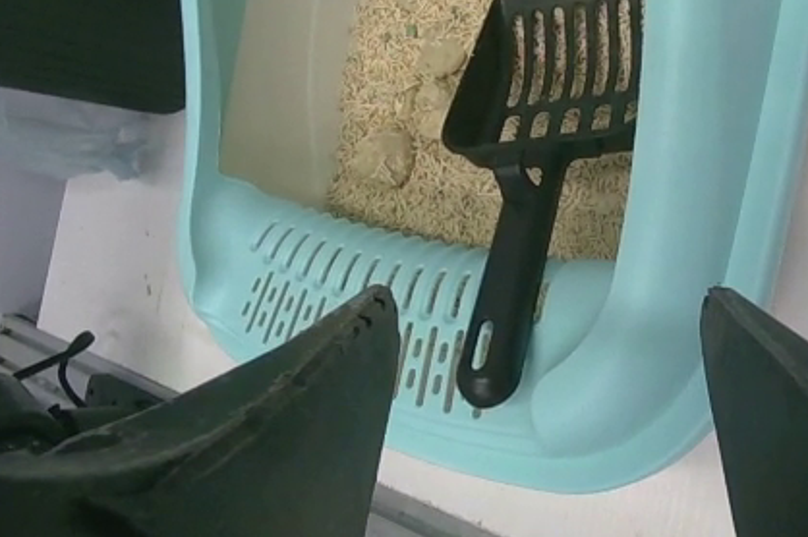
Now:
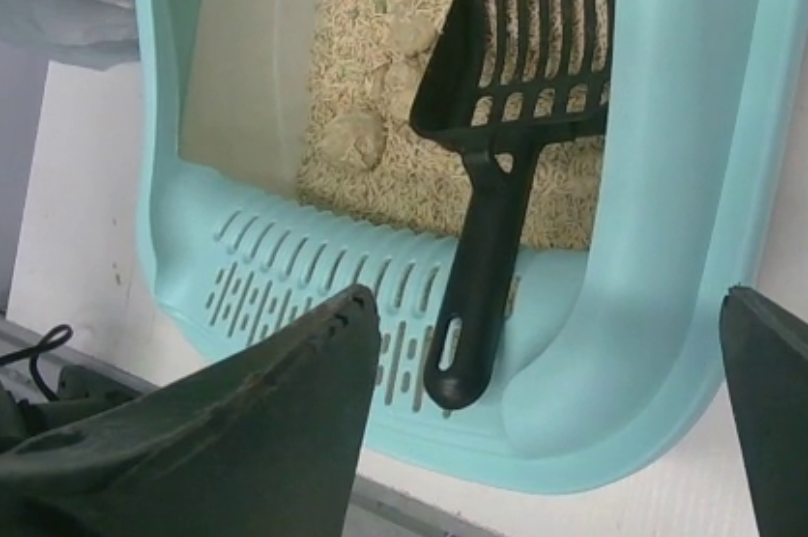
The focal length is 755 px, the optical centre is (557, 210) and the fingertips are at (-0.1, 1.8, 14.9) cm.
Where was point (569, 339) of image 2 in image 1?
[596, 339]
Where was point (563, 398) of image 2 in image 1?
[591, 397]
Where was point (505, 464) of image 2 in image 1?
[532, 463]
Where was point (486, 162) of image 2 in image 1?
[516, 174]
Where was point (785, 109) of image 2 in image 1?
[804, 127]
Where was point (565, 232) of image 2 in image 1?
[588, 247]
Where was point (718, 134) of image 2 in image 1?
[739, 149]
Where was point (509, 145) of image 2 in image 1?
[538, 160]
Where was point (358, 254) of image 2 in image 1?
[391, 263]
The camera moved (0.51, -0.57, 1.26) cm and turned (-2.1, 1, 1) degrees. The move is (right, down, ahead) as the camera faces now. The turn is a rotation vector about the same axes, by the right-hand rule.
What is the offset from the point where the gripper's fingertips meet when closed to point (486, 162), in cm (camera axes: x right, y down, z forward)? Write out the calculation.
In image 1: (516, 174)
Lens distortion: small
Without the rotation = (516, 174) rotated by (2.1, -1, -1) degrees = (502, 147)
Shift in x = 502 − 486 = 16 px
Pixels from centre = 502 − 557 = -55 px
Depth = (focal length × move right − pixels from centre × move ahead) ÷ shift = (755 × 0.51 − (-55) × 1.26) ÷ 16 = (385.05 − (-69.3)) ÷ 16 = 454.35 ÷ 16 = 28.4 cm
Right of the camera = (x − centre x) × depth ÷ focal length = (486 − 557) × 28.4 ÷ 755 = -2.7 cm
Down from the camera = (y − centre y) × depth ÷ focal length = (162 − 210) × 28.4 ÷ 755 = -1.8 cm
From the fingertips = (right, down, depth) − fingertips = (-2.7, -1.8, 28.4) − (-0.1, 1.8, 14.9) = (-2.6, -3.6, 13.5) cm
Between the fingers? no
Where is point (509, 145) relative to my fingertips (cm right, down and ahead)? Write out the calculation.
In image 1: (538, 160)
Lens distortion: small
Without the rotation = (538, 160) rotated by (2.1, -1, -1) degrees = (524, 133)
Shift in x = 524 − 509 = 15 px
Pixels from centre = 524 − 557 = -33 px
Depth = (focal length × move right − pixels from centre × move ahead) ÷ shift = (755 × 0.51 − (-33) × 1.26) ÷ 15 = (385.05 − (-41.58)) ÷ 15 = 426.63 ÷ 15 = 28.4 cm
Right of the camera = (x − centre x) × depth ÷ focal length = (509 − 557) × 28.4 ÷ 755 = -1.8 cm
Down from the camera = (y − centre y) × depth ÷ focal length = (145 − 210) × 28.4 ÷ 755 = -2.4 cm
From the fingertips = (right, down, depth) − fingertips = (-1.8, -2.4, 28.4) − (-0.1, 1.8, 14.9) = (-1.7, -4.2, 13.5) cm
Between the fingers? no
